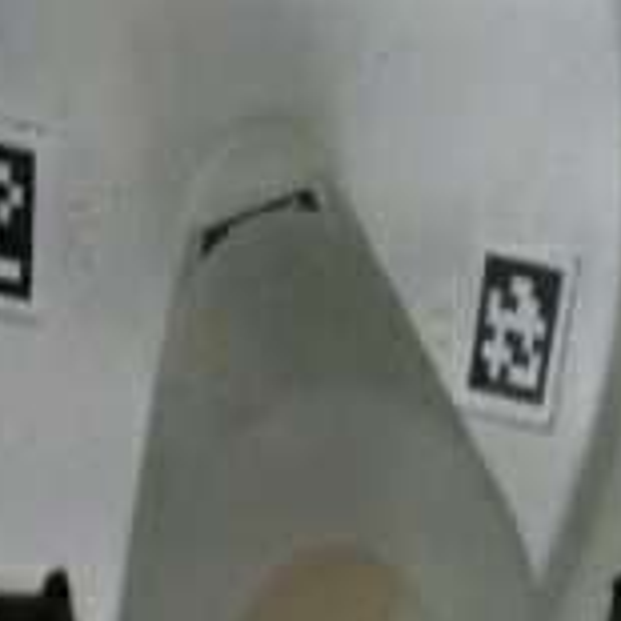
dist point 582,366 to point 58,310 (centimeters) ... 13.0
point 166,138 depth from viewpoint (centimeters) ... 14.2
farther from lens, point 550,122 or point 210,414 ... point 550,122
